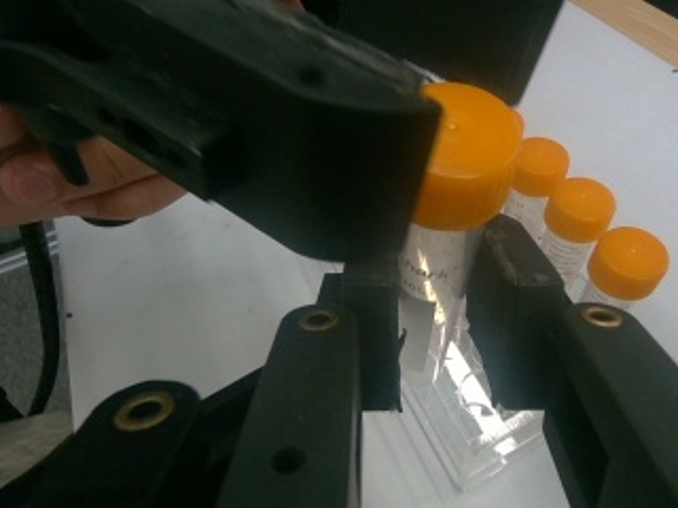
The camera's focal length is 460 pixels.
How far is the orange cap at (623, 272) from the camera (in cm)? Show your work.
True span ≈ 2.2 cm
Edges: (612, 295), (644, 231)
Span in the image = √((644 − 612)² + (295 − 231)²) = 72 px
Depth = focal length × true span / span in the image = 460 × 2.2 / 72 = 14.1 cm
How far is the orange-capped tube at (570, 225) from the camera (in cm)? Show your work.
True span ≈ 1.8 cm
Edges: (546, 210), (594, 241)
Span in the image = √((594 − 546)² + (241 − 210)²) = 57 px
Depth = focal length × true span / span in the image = 460 × 1.8 / 57 = 14.5 cm
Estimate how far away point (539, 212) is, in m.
0.164
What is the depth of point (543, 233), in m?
0.165
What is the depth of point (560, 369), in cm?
7.6
